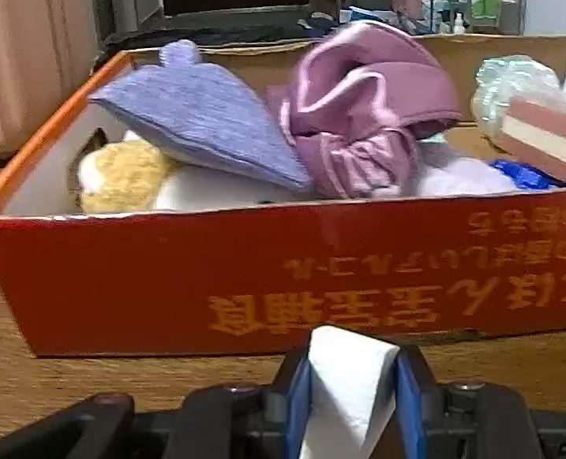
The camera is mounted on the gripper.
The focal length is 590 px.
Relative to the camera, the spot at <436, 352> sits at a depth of 0.225 metres.
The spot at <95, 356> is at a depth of 0.239 metres.
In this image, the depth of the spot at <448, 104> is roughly 0.242 metres.
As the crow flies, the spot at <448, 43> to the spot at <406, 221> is 0.237 metres.
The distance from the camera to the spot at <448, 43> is 0.381 metres.
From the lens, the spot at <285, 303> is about 0.215 metres away.
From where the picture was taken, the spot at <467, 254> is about 0.201 metres away.
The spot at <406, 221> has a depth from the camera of 0.193 metres.
